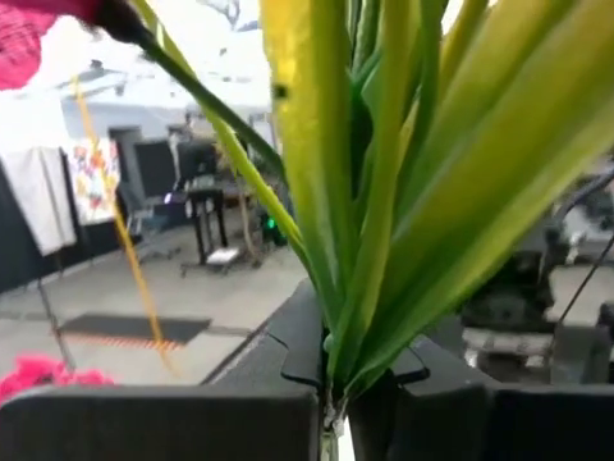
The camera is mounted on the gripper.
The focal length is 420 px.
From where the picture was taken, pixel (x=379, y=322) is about 0.07 m away.
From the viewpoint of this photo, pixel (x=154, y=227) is 5.91 m away.
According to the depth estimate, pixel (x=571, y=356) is 0.26 m from the camera.
